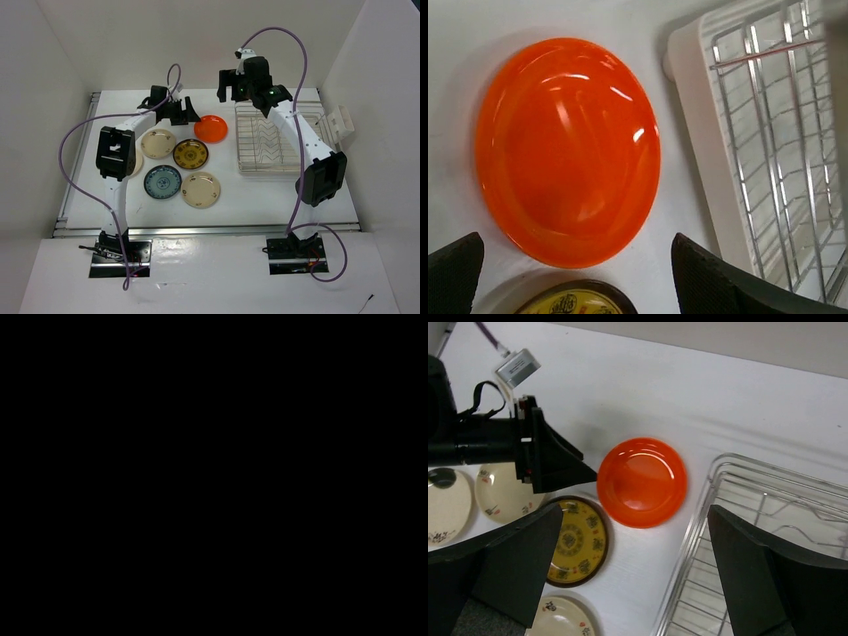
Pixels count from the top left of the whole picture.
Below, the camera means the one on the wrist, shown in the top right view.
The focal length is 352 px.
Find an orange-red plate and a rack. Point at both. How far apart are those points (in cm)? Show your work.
Orange-red plate: at (569, 153), depth ~ 24.0 cm
Rack: at (784, 143), depth ~ 40.1 cm
Difference in the image plane ~ 24.2 cm
Depth difference = 40.1 - 24.0 = 16.1 cm
Total distance = sqrt(difference in the image plane**2 + depth difference**2) = sqrt(24.2**2 + 16.1**2) = 29.1 cm
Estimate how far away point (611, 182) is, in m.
0.26
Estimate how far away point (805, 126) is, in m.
0.43
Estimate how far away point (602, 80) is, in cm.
24.5
